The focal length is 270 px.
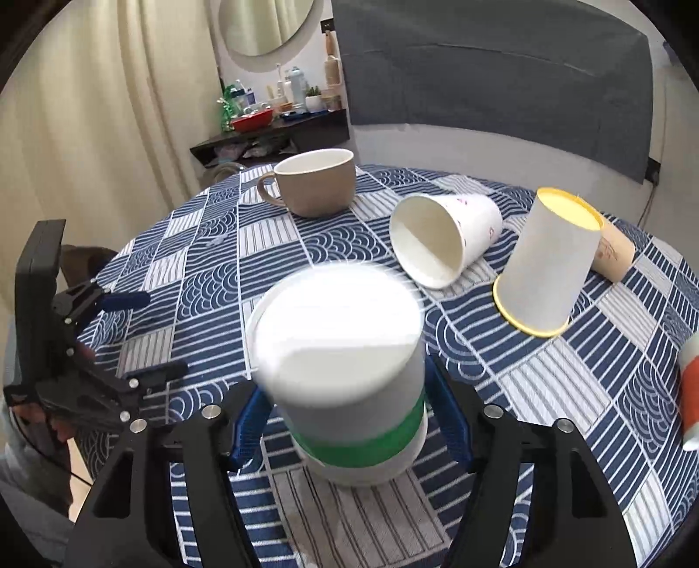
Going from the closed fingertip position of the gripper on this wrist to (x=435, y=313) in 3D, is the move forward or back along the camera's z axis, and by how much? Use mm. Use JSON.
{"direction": "forward", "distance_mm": 65}

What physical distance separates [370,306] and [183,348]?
7.45 inches

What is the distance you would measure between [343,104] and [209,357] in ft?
3.435

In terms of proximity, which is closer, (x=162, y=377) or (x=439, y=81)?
(x=162, y=377)

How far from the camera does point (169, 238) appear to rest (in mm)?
362

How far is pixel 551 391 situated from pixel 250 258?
303mm

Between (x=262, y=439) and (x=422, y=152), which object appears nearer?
(x=262, y=439)

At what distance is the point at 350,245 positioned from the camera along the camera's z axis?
0.273 meters

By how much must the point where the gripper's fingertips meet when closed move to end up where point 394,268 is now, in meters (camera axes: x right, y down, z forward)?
(0.041, -0.056, 0.107)

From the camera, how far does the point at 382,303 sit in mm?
84

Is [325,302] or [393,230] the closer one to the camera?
[325,302]

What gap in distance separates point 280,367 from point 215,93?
1449 millimetres

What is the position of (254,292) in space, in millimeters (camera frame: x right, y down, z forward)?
(-86, 1, 238)

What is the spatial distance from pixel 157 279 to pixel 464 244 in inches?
13.29

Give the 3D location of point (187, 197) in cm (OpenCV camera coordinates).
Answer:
(-74.3, -43.2, 103.3)

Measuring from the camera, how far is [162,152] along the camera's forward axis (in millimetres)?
837

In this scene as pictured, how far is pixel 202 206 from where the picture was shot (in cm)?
44.3

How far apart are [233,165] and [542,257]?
0.972 meters

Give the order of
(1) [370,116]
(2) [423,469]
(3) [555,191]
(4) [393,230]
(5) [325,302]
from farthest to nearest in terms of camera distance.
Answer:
(1) [370,116] → (4) [393,230] → (3) [555,191] → (2) [423,469] → (5) [325,302]

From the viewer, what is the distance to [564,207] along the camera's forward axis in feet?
0.403

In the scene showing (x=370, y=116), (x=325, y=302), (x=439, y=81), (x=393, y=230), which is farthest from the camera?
(x=370, y=116)

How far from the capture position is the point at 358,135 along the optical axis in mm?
947

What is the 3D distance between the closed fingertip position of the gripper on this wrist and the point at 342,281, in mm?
54

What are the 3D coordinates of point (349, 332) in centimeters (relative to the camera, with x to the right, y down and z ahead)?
(0.1, 1.2, 7.9)

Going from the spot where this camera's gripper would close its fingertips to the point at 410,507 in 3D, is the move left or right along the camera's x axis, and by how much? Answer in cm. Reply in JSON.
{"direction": "right", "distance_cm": 3.1}

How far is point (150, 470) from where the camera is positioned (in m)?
0.048

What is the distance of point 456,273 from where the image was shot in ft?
0.603
